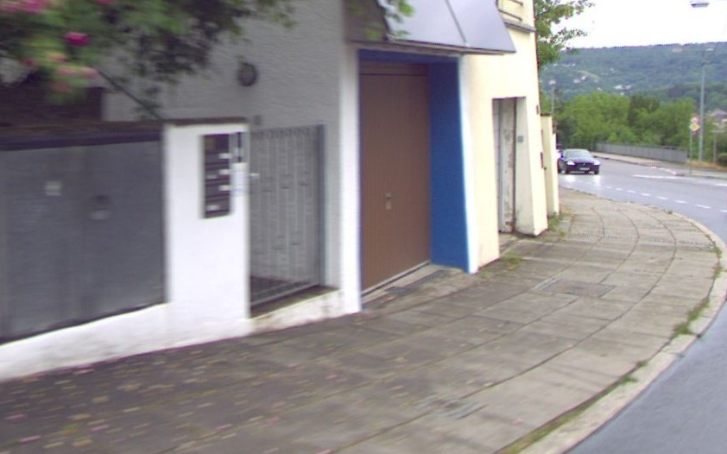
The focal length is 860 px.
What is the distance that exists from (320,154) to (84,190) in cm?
269

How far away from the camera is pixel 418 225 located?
9.81m

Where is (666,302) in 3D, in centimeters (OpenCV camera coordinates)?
(279, 65, 898)

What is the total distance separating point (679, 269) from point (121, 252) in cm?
771

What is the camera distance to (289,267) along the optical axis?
7775 millimetres

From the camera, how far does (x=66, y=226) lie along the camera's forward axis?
4982 millimetres

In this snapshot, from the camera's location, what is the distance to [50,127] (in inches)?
188

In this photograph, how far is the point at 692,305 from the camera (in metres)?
8.93

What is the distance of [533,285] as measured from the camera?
31.2 ft

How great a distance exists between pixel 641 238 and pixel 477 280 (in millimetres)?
5303

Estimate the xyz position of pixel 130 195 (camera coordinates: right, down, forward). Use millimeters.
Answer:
(-1496, -188, 5403)

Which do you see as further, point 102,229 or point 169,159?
point 169,159

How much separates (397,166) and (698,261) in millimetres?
4757

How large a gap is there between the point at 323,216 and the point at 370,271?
1379 mm

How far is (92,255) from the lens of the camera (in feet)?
16.9

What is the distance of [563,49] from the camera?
64.9 feet

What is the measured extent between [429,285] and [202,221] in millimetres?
3585

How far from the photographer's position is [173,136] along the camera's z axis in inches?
223

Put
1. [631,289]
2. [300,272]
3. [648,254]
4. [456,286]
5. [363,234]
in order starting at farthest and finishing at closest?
[648,254]
[631,289]
[456,286]
[363,234]
[300,272]

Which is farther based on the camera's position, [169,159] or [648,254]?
[648,254]

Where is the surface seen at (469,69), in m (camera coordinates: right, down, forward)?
(1.19, -1.76, 10.22)

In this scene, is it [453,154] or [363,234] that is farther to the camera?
[453,154]

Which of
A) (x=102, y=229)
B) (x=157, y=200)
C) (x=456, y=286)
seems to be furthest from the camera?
(x=456, y=286)
